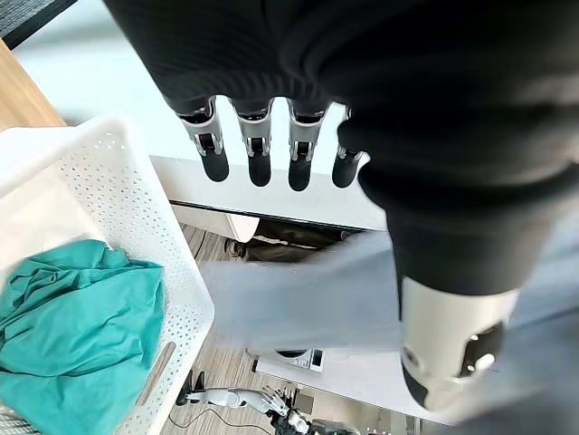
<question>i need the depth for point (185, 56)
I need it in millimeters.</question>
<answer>About 67 mm.</answer>
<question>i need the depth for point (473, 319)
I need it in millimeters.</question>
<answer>About 66 mm.</answer>
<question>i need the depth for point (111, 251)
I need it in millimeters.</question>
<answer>About 368 mm.</answer>
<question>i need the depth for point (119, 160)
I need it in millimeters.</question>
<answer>About 290 mm.</answer>
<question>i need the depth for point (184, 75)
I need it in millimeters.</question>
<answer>About 74 mm.</answer>
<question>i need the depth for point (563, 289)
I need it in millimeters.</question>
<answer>About 131 mm.</answer>
